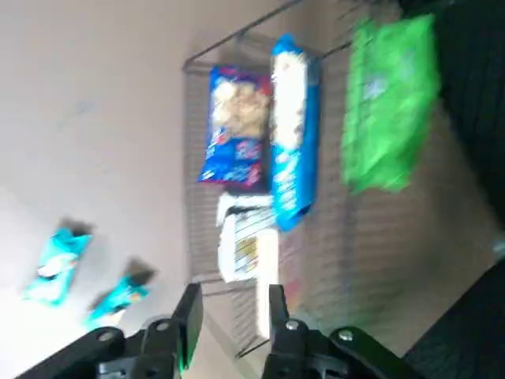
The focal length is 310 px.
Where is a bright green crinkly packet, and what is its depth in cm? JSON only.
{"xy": [393, 82], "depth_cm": 20.5}
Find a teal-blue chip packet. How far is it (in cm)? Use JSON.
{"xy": [64, 250], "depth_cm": 49.0}
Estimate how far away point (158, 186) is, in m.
0.54
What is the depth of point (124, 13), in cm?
47.7
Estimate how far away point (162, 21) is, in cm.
49.5
